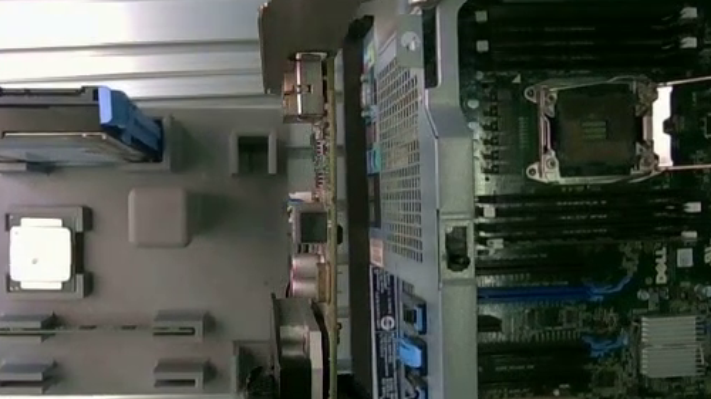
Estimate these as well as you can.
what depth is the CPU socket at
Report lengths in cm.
39.9
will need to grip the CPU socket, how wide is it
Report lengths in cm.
8.1
